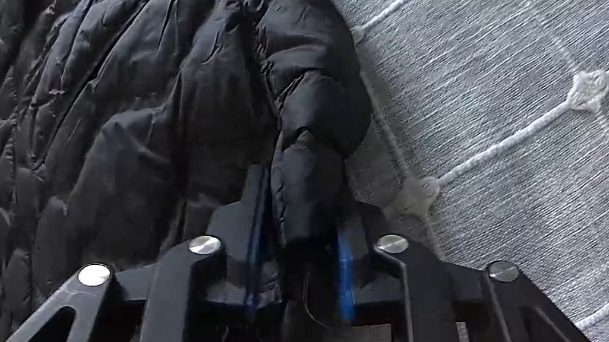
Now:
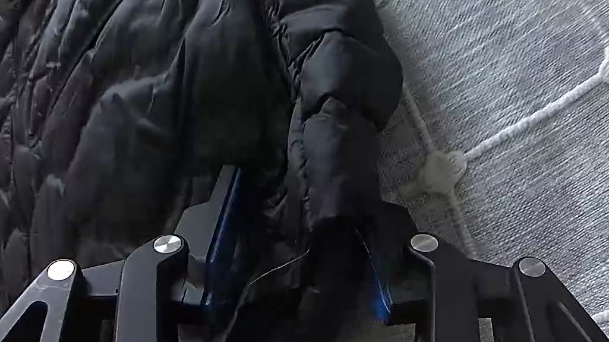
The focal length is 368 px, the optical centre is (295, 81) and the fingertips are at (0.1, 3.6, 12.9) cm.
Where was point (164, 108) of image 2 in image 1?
[162, 138]
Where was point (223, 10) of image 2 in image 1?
[216, 48]
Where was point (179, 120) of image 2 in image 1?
[176, 148]
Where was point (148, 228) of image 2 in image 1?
[148, 249]
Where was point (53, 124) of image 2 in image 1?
[56, 149]
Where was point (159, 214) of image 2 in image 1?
[156, 237]
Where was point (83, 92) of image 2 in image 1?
[86, 120]
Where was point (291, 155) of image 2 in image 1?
[273, 181]
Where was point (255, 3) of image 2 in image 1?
[246, 41]
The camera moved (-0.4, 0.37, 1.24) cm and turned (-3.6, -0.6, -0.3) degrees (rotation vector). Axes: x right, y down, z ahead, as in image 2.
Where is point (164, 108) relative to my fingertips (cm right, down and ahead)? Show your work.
Same point in image 1: (162, 138)
Lens distortion: small
Corrected for the turn = (162, 138) rotated by (3.6, 0.6, 0.3) degrees = (167, 114)
Parallax in y = 114 - 108 = 6 px, too small to triangulate
Depth ~ 13.8 cm
Right of the camera ~ -5.2 cm
Down from the camera ~ 1.1 cm
Offset = (right, down, depth) - fingertips = (-5.2, 1.1, 13.8) - (0.1, 3.6, 12.9) = (-5.3, -2.5, 0.9) cm
If I closed now, would that point be between the fingertips? no
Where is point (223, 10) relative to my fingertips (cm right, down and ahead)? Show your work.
Same point in image 1: (216, 48)
Lens distortion: too large to triangulate
Depth ~ 13.6 cm
Right of the camera = (x - centre x) * depth / focal length = (223 - 295) * 13.6 / 368 = -2.7 cm
Down from the camera = (y - centre y) * depth / focal length = (10 - 81) * 13.6 / 368 = -2.6 cm
Offset = (right, down, depth) - fingertips = (-2.7, -2.6, 13.6) - (0.1, 3.6, 12.9) = (-2.8, -6.2, 0.7) cm
If I closed now, would that point be between the fingertips? no
